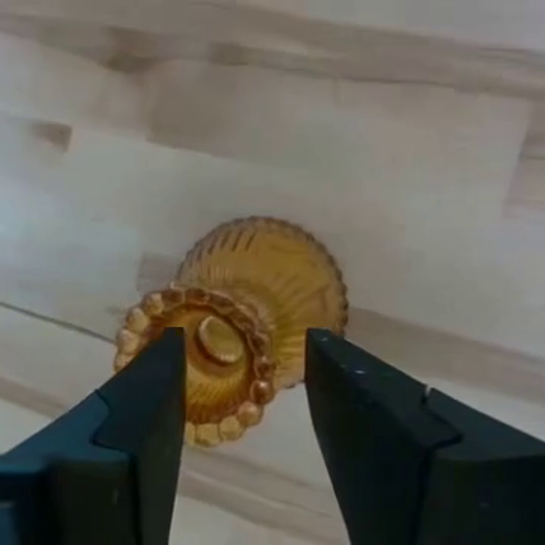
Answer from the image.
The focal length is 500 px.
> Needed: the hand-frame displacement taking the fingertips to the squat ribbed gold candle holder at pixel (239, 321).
4 mm to the left, 6 mm up and 5 mm forward.
